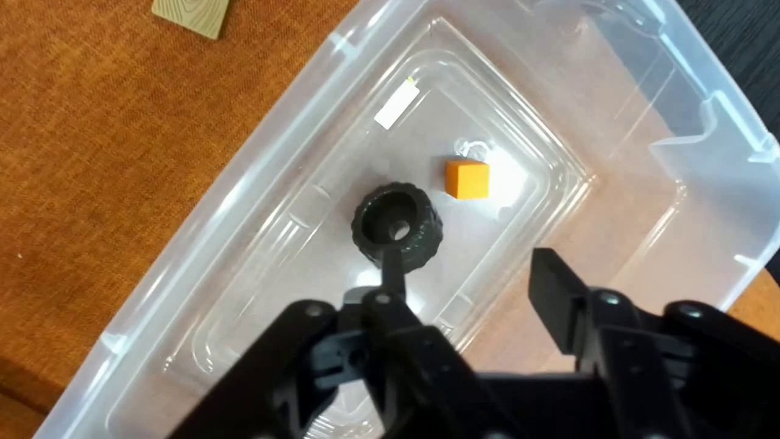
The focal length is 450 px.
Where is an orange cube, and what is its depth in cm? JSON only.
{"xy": [467, 183], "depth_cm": 32.5}
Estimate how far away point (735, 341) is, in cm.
10.6
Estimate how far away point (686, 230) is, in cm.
29.1
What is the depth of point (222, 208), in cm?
21.6
